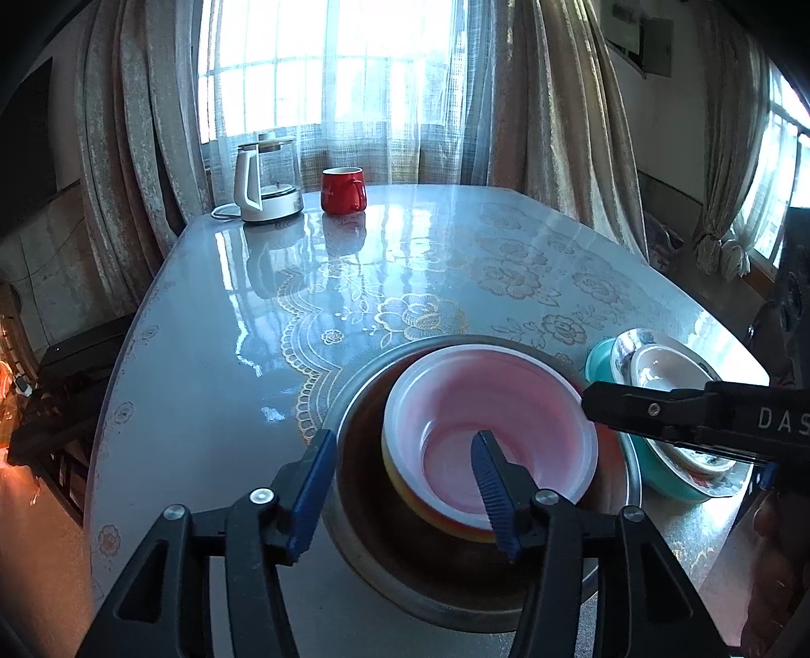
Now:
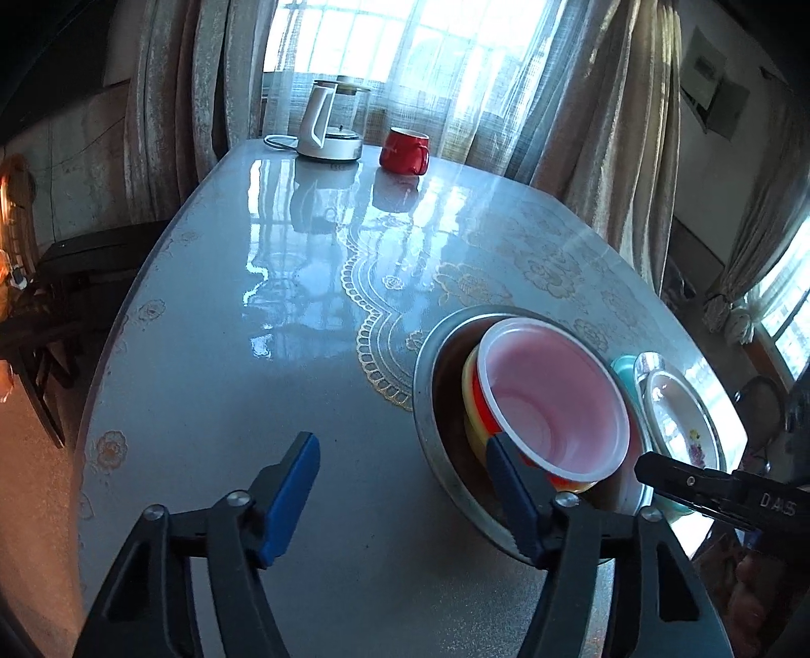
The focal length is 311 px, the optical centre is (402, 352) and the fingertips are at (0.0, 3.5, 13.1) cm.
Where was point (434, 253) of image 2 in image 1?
[376, 291]
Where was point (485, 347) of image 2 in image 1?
[398, 396]
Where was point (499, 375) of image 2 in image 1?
[437, 412]
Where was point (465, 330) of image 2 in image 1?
[378, 382]
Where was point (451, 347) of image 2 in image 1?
[366, 404]
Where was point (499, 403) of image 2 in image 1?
[443, 445]
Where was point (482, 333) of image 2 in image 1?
[394, 381]
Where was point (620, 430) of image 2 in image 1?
[586, 435]
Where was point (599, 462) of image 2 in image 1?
[571, 477]
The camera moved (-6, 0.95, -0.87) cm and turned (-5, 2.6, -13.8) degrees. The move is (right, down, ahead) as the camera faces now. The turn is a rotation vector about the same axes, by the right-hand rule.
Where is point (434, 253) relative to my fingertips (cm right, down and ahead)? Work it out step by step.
Same point in image 1: (376, 291)
Lens distortion: small
Without the rotation = (376, 291) rotated by (5, -2.6, 13.8) degrees = (380, 256)
Disparity in x = 380 - 434 = -54 px
Pixels from centre = 380 - 402 = -22 px
Depth = (focal length * move right - pixels from centre * move ahead) / disparity = (311 * (-6) - (-22) * (-0.87)) / (-54) = (-1866 - 19.14) / (-54) = -1885.14 / (-54) = 34.9 cm
Right of the camera: about 3.8 cm
Down from the camera: about -11.7 cm
From the fingertips = (right, down, depth) - fingertips = (3.8, -11.7, 34.9) - (0.0, 3.5, 13.1) = (3.8, -15.2, 21.8) cm
Between the fingers? no
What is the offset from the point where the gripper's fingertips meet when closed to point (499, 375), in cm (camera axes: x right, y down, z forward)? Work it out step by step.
Same point in image 1: (437, 412)
Lens distortion: small
Without the rotation = (437, 412) rotated by (5, -2.6, 13.8) degrees = (411, 389)
Disparity in x = 411 - 499 = -88 px
Pixels from centre = 411 - 402 = 9 px
Depth = (focal length * move right - pixels from centre * move ahead) / disparity = (311 * (-6) - 9 * (-0.87)) / (-88) = (-1866 - (-7.83)) / (-88) = -1858.17 / (-88) = 21.1 cm
Right of the camera: about 6.8 cm
Down from the camera: about 1.6 cm
From the fingertips = (right, down, depth) - fingertips = (6.8, 1.6, 21.1) - (0.0, 3.5, 13.1) = (6.8, -1.9, 8.0) cm
Between the fingers? no
